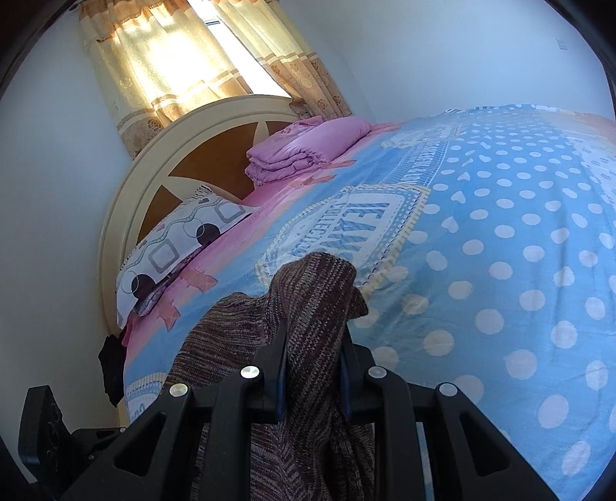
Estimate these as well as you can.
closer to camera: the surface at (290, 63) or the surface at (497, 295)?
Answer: the surface at (497, 295)
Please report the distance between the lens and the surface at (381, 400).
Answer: 6.3cm
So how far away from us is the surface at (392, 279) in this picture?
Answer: 27.1cm
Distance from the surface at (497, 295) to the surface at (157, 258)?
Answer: 77.0cm
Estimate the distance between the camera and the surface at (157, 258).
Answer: 59.9cm
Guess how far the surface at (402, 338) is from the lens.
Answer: 20.8cm
